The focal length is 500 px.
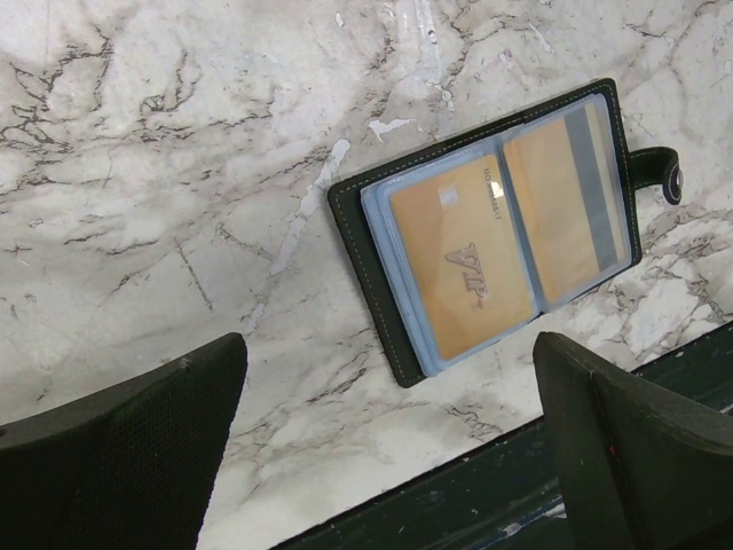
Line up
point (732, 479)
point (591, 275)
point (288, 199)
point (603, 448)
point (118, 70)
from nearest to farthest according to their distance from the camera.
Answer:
point (732, 479) < point (603, 448) < point (118, 70) < point (288, 199) < point (591, 275)

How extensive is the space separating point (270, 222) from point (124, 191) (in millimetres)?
53

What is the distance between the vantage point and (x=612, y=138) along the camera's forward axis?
0.24m

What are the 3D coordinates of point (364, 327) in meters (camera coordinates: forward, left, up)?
(0.230, 0.000, -0.024)

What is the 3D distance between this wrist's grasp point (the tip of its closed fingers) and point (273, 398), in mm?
96

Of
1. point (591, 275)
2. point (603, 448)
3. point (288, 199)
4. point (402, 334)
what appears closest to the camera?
point (603, 448)

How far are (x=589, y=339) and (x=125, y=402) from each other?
25.1 centimetres

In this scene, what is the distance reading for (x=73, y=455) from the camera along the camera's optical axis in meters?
0.08

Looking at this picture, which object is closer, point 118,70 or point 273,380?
point 118,70

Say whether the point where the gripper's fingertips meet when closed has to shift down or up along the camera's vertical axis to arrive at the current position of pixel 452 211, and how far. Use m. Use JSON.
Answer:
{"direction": "up", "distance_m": 0.049}

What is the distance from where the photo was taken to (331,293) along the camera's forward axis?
22.1 centimetres

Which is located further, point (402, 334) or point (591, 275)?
point (591, 275)

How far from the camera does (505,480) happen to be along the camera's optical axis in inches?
11.03

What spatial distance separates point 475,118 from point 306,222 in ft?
0.30

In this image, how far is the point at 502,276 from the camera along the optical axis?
0.770 feet

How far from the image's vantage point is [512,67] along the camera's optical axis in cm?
22.3

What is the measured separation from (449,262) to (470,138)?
0.06 metres

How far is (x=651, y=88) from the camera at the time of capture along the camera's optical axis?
0.25 meters

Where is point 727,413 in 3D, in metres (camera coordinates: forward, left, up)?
(0.326, -0.258, -0.099)

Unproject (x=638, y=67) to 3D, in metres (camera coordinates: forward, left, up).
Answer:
(0.244, -0.141, 0.108)

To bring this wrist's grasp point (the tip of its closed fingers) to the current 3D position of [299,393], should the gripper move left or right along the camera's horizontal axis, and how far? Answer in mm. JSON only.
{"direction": "left", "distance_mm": 37}

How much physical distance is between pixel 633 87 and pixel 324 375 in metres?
0.21

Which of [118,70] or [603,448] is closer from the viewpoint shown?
[603,448]

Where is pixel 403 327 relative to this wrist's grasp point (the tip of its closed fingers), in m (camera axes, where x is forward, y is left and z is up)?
(0.080, -0.010, -0.004)

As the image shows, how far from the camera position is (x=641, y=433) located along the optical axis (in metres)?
0.08

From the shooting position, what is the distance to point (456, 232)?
0.22m

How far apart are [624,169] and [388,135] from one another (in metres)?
0.13
